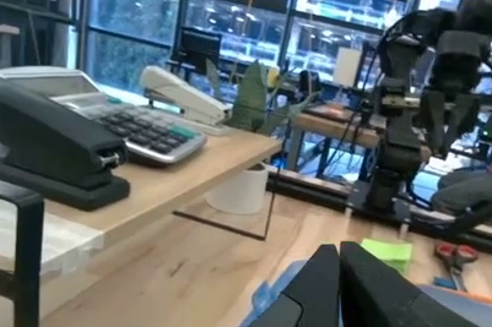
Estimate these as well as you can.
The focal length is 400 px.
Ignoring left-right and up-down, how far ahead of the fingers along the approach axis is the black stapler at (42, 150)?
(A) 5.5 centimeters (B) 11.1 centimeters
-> B
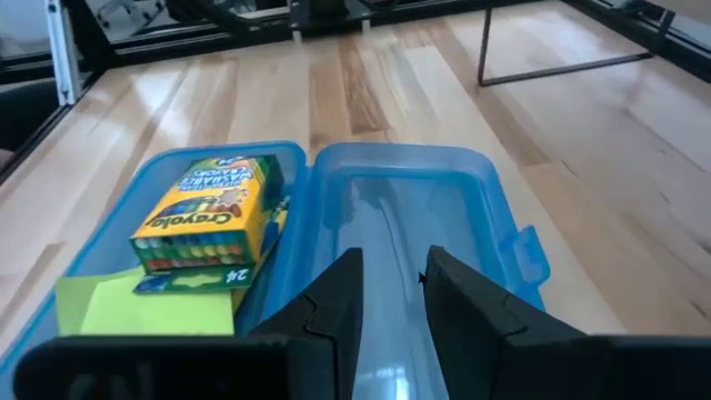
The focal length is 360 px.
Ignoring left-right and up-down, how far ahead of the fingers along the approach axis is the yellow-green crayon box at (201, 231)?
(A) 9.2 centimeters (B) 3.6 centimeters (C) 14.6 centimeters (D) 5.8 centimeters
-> A
